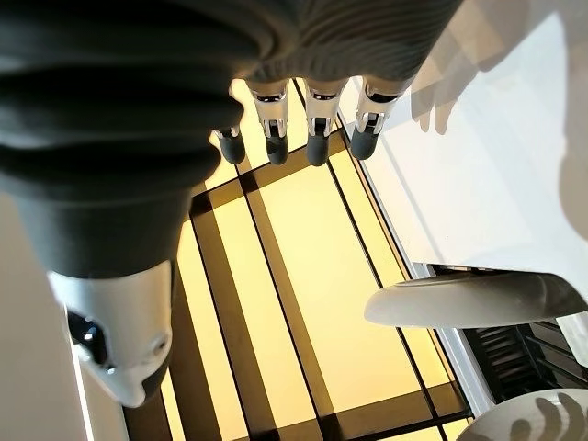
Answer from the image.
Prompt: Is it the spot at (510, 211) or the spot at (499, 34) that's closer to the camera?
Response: Of the spot at (510, 211) and the spot at (499, 34), the lower depth value goes to the spot at (499, 34).

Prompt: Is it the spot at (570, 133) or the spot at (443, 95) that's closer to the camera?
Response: Of the spot at (570, 133) and the spot at (443, 95), the lower depth value goes to the spot at (570, 133).

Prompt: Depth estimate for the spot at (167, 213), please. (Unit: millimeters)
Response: The camera sees the spot at (167, 213) at a depth of 61 mm.

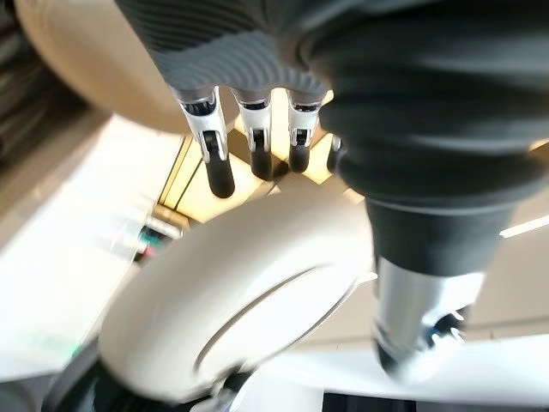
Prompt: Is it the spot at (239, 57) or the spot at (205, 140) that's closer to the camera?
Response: Of the spot at (239, 57) and the spot at (205, 140), the lower depth value goes to the spot at (239, 57).

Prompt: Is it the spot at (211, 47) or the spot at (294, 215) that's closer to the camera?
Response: Of the spot at (211, 47) and the spot at (294, 215), the lower depth value goes to the spot at (211, 47).

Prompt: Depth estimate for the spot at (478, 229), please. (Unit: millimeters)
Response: The camera sees the spot at (478, 229) at a depth of 58 mm.

